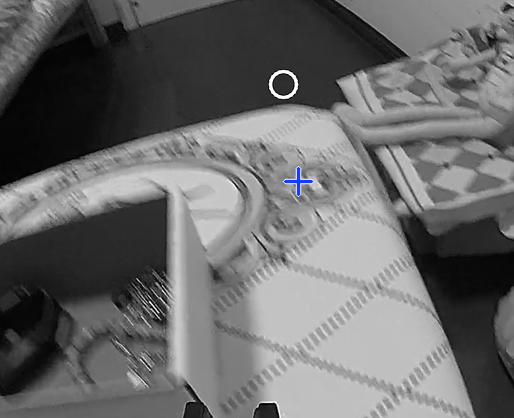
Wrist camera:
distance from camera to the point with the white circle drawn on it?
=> 1.388 metres
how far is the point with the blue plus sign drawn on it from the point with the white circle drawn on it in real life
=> 1.124 metres
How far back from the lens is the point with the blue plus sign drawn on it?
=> 0.334 metres
